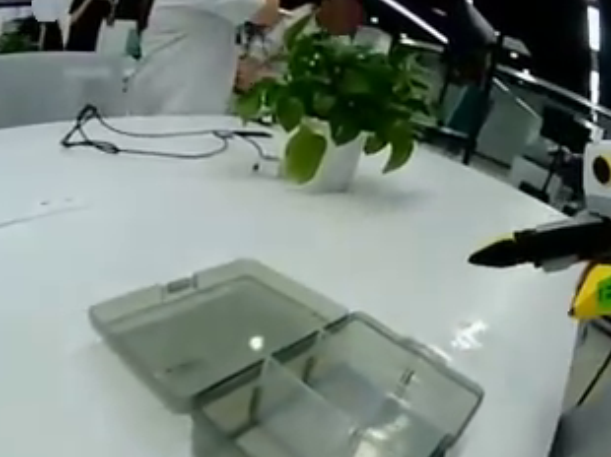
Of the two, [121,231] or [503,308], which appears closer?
[121,231]

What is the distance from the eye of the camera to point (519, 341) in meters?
0.424

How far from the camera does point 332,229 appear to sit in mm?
588

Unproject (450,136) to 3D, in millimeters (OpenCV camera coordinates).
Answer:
(720, -482, 1981)

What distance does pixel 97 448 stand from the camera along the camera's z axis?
0.619 ft

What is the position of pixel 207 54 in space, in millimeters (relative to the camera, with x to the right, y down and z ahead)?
(-296, -560, 1209)

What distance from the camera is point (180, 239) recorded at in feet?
1.483

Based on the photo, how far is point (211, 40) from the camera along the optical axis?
119.5cm

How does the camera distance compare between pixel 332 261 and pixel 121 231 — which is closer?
pixel 121 231

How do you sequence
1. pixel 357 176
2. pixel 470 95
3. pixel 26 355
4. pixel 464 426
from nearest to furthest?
pixel 464 426 < pixel 26 355 < pixel 357 176 < pixel 470 95

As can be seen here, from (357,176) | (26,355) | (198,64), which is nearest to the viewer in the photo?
(26,355)

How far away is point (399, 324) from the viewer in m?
0.395

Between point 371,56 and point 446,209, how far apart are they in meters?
0.397

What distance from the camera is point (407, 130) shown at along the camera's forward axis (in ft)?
2.282

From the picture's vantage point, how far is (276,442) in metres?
0.228

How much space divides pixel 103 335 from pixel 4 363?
8.0cm

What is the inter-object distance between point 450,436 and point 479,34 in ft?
6.862

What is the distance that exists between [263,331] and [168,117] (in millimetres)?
1039

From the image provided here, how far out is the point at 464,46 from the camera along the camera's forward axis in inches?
71.75

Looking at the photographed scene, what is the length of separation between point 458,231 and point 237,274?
0.534 meters

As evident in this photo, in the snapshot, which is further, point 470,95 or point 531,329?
point 470,95

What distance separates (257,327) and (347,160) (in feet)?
1.689

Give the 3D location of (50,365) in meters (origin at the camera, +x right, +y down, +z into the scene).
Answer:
(-0.176, 0.086, 0.235)
